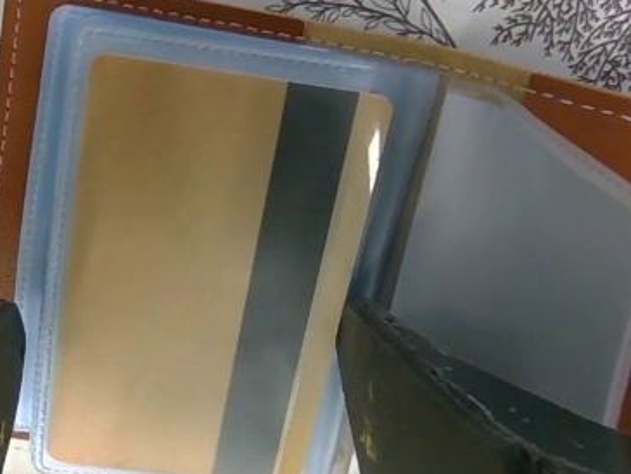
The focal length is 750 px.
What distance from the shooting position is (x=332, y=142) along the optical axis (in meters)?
0.134

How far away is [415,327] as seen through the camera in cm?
14.1

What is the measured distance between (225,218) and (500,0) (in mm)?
63

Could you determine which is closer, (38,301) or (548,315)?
(548,315)

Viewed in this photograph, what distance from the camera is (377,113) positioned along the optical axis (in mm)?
134

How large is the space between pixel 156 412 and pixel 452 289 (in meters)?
0.063

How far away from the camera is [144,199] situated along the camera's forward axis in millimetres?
134

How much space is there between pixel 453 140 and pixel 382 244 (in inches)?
0.96

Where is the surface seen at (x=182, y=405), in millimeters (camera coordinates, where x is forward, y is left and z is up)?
(150, 27, -34)

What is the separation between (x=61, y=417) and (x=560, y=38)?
120 millimetres

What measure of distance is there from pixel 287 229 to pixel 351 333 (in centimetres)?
2.2

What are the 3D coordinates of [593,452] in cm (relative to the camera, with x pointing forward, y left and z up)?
(8.0, -2.7, -2.1)

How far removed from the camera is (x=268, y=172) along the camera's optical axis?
13.5 centimetres

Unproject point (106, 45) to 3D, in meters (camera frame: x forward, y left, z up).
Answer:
(0.123, 0.036, 0.033)

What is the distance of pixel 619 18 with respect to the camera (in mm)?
141

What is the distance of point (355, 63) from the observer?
0.133m

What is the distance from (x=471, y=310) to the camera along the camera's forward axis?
0.128 metres

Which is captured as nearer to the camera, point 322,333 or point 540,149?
point 540,149

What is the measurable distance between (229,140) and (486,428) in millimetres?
68

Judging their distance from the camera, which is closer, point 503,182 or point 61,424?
point 503,182

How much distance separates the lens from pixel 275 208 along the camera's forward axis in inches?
5.41
